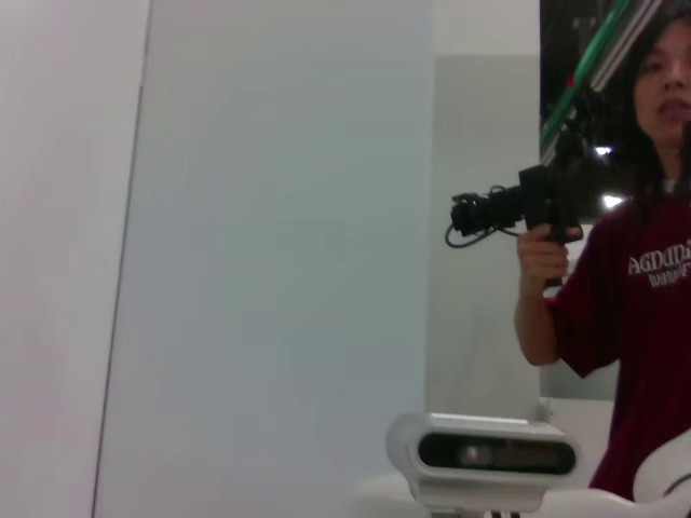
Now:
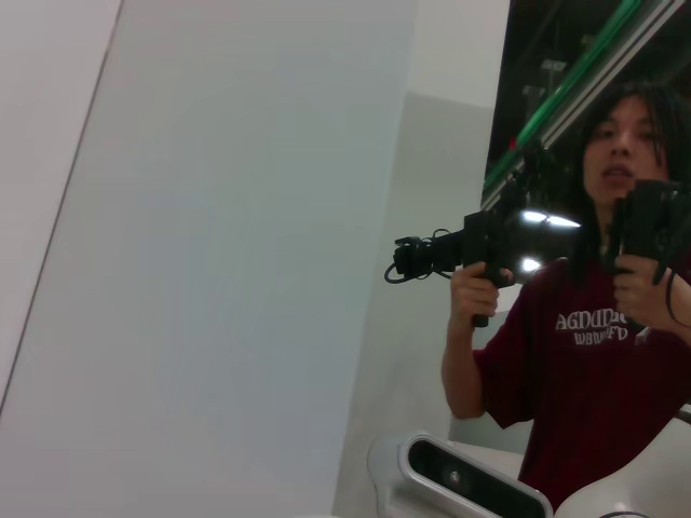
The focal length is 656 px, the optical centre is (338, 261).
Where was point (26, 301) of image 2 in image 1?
[110, 330]
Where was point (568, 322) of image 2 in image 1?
[641, 264]
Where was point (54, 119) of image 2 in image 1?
[104, 159]
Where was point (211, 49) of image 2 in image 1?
[236, 62]
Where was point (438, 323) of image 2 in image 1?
[513, 282]
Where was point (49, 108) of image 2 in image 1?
[97, 150]
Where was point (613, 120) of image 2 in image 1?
[660, 51]
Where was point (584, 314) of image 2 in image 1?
[656, 254]
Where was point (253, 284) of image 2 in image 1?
[312, 280]
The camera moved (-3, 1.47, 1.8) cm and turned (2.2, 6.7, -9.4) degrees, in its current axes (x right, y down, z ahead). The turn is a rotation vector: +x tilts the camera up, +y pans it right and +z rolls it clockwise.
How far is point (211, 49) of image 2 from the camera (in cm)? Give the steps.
Match in image 1: (236, 62)
Lens distortion: small
Corrected for the turn = (236, 62) rotated by (-2.2, -6.7, 9.4) degrees = (190, 65)
Disparity in x = 190 - 211 = -21 px
Pixels from centre = 190 - 338 = -148 px
Depth = (focal length · move right - pixels from centre · move ahead) / disparity = (656 · (-3) - (-148) · 1.8) / (-21) = (-1968 - (-266.4)) / (-21) = -1701.6 / (-21) = 81.0 cm
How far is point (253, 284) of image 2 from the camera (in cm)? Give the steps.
Match in image 1: (312, 280)
Lens distortion: small
Corrected for the turn = (312, 280) rotated by (-2.2, -6.7, 9.4) degrees = (230, 295)
Disparity in x = 230 - 253 = -23 px
Pixels from centre = 230 - 338 = -108 px
Depth = (focal length · move right - pixels from centre · move ahead) / disparity = (656 · (-3) - (-108) · 1.8) / (-23) = (-1968 - (-194.4)) / (-23) = -1773.6 / (-23) = 77.1 cm
